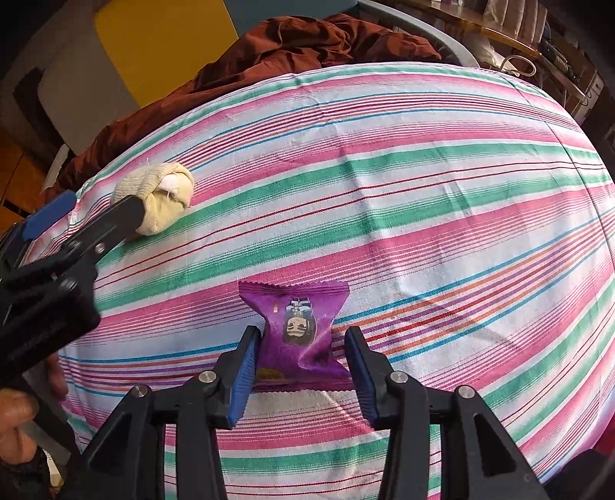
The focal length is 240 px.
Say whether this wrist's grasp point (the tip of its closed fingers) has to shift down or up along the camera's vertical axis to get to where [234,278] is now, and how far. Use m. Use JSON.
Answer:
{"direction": "up", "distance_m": 0.031}

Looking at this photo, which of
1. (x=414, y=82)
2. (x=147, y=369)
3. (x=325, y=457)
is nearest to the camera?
(x=325, y=457)

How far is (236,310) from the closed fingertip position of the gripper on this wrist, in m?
0.045

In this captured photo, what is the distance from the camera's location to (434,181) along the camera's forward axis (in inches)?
5.59

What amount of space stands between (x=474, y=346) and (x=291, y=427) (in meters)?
0.120

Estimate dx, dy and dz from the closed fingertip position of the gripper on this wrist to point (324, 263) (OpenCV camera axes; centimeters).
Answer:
(1.1, -4.0, 1.1)

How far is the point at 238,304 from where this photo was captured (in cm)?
14.1

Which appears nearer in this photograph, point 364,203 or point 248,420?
point 248,420

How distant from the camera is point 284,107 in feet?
0.603

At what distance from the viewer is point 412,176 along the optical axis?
5.73 inches

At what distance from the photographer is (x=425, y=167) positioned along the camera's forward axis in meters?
0.146

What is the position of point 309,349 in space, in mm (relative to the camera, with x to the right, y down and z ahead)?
(2, 32, 93)

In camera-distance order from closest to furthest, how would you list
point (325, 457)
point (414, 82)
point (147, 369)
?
1. point (325, 457)
2. point (147, 369)
3. point (414, 82)

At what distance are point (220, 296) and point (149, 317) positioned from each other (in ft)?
0.220

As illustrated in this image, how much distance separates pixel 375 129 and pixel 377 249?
0.105 metres

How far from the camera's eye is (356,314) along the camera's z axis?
0.129m

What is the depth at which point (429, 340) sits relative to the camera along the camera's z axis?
4.64 inches

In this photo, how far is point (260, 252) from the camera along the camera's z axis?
148 mm

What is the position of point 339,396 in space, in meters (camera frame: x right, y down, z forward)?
(0.020, 0.071, 0.118)

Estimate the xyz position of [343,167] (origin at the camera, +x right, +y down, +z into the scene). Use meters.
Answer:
(0.028, -0.073, 0.155)

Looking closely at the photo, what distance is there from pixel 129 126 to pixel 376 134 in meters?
0.314

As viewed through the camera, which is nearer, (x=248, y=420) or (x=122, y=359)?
(x=248, y=420)

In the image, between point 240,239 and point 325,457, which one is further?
point 240,239

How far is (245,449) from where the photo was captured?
0.380ft

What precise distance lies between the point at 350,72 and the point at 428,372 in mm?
287

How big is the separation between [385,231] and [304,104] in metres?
0.146

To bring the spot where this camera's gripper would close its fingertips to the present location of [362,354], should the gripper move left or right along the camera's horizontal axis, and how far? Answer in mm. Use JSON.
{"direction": "right", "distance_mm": 22}
